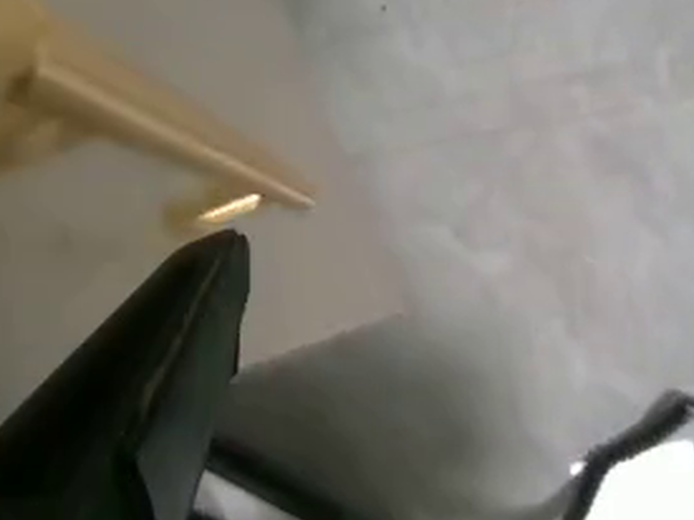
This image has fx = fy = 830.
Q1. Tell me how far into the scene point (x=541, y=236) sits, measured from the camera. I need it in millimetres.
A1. Point (x=541, y=236) sits about 790 mm away.

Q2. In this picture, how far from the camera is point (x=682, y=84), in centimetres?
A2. It's 76.4 cm away.

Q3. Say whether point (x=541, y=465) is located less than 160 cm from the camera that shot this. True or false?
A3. True.

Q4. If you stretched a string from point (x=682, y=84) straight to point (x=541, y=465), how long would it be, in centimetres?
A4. They're about 40.0 cm apart.

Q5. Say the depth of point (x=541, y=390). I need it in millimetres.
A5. Point (x=541, y=390) sits about 794 mm away.

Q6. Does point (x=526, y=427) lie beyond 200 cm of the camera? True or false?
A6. False.

